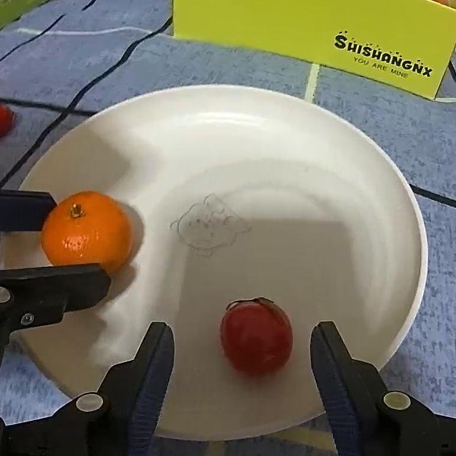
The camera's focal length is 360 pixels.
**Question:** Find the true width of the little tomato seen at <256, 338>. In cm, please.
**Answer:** About 2.5 cm.

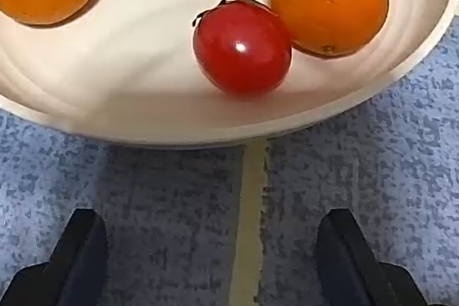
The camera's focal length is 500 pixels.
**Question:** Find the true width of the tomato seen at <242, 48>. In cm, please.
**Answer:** About 2.6 cm.

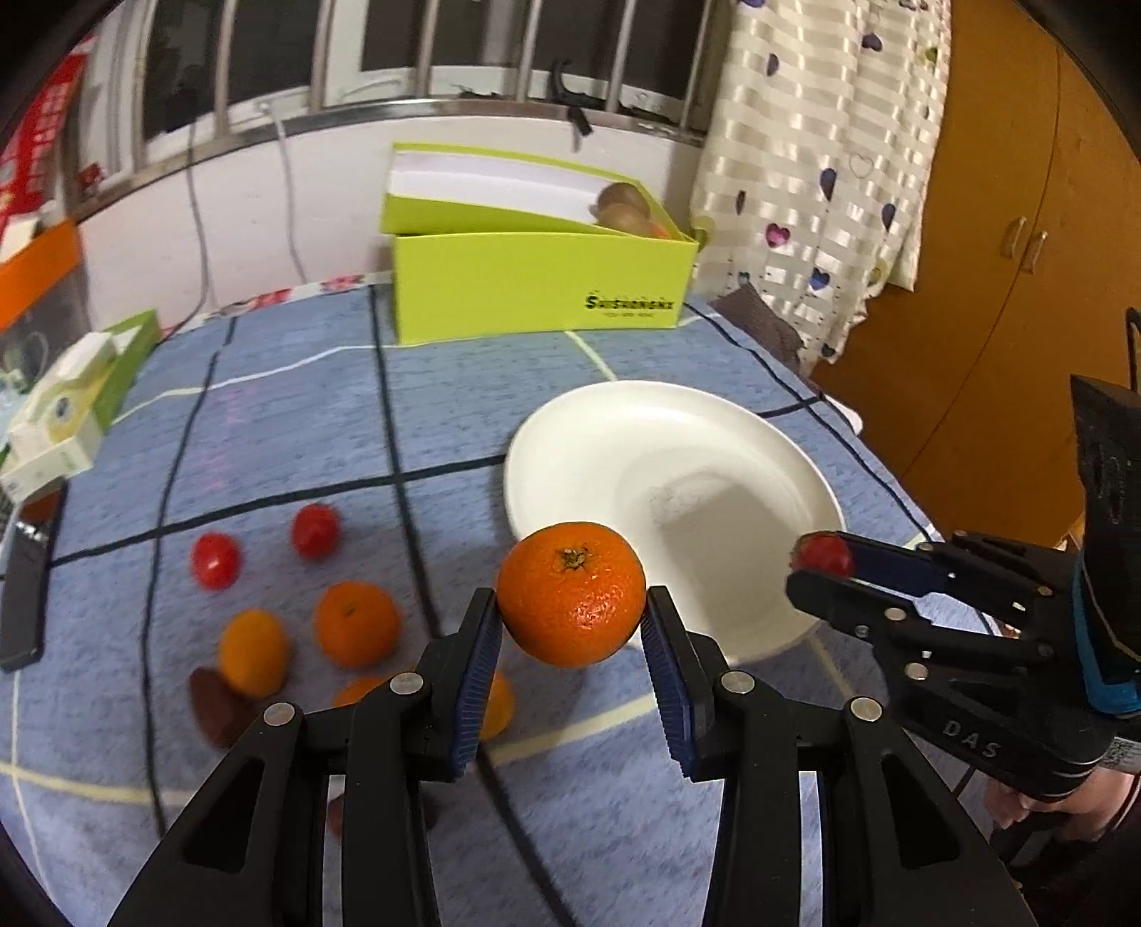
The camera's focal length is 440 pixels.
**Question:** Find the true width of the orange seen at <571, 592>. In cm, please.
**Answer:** About 3.9 cm.

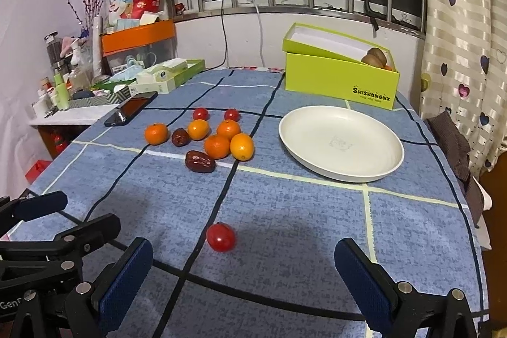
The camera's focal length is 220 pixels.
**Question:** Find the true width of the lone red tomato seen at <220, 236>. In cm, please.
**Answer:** About 2.8 cm.

